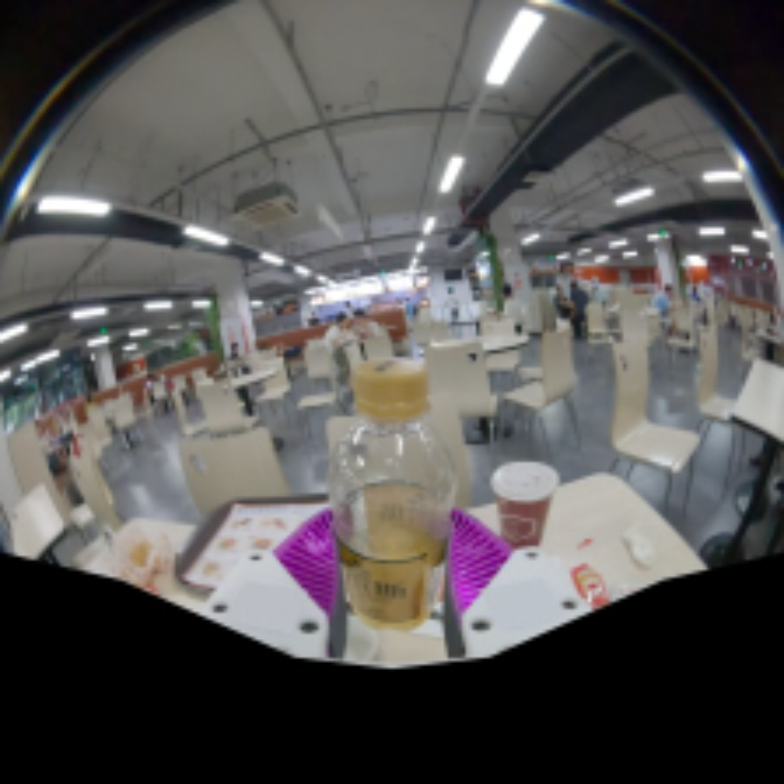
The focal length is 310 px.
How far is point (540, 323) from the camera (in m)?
5.928
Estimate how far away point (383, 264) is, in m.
7.434
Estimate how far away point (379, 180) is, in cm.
434.3
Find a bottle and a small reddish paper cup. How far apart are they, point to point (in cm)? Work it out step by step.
Bottle: at (393, 484), depth: about 9.3 cm
Small reddish paper cup: at (523, 491), depth: about 34.0 cm
Difference across the image: about 18.6 cm
Depth difference = 34.0 - 9.3 = 24.7 cm
Distance = sqrt(difference across the image^2 + depth difference^2) = sqrt(18.6^2 + 24.7^2) = 30.9 cm
